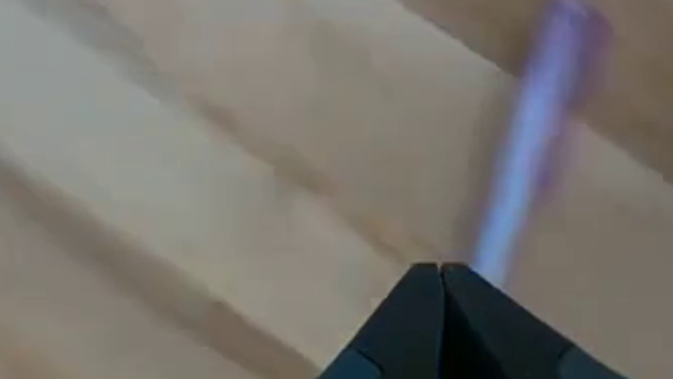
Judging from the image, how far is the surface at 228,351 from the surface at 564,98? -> 4 inches
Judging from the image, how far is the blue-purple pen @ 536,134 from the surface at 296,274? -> 3 inches
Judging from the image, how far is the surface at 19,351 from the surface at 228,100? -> 4 inches
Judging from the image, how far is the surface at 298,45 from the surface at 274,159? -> 1 inch
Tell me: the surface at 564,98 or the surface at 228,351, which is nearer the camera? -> The surface at 564,98
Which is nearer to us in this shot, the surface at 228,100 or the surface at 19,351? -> The surface at 228,100
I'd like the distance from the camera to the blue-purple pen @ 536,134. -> 6 inches
